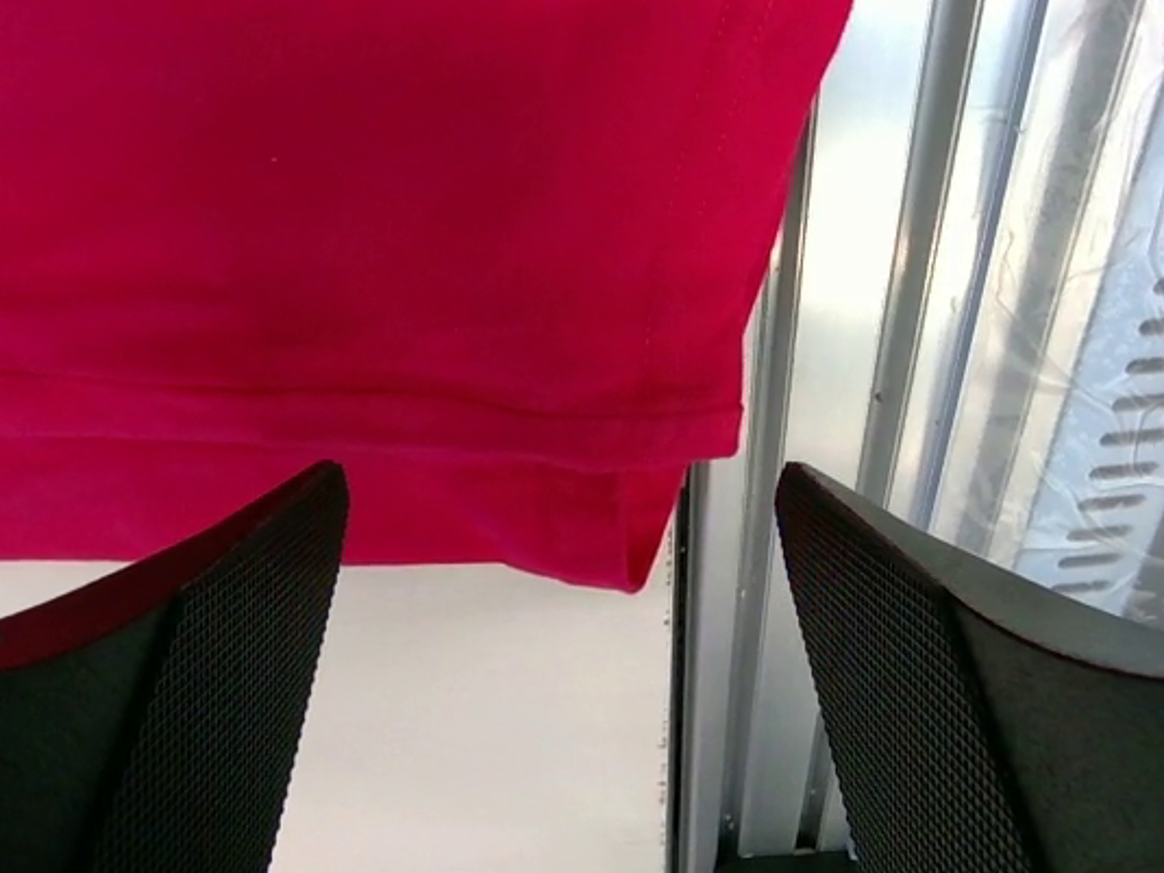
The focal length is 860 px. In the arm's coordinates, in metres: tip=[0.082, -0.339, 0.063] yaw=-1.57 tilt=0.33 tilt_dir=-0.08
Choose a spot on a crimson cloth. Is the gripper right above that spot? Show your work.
Crimson cloth: pixel (375, 164)
Going straight down, the gripper lands at: (556, 391)
Gap right in the image ~ -0.032 m
Gap up in the image ~ 0.046 m
Image right, in the arm's axes = (cos(yaw), sin(yaw)) = (cos(-1.57), sin(-1.57)) = (0.001, -1.000)
Image up, in the arm's axes = (-sin(yaw), cos(yaw)) = (1.000, 0.001)
Move = gap right * image right + gap up * image up = -0.032 * (0.001, -1.000) + 0.046 * (1.000, 0.001) = (0.046, 0.032) m
Target = tip + move = (0.082, -0.339) + (0.046, 0.032) = (0.128, -0.307) m
Length of the move = sqrt(0.046**2 + 0.032**2) = 0.056 m
Lined up (within 0.02 m)? 0.056 >= 0.02, so no
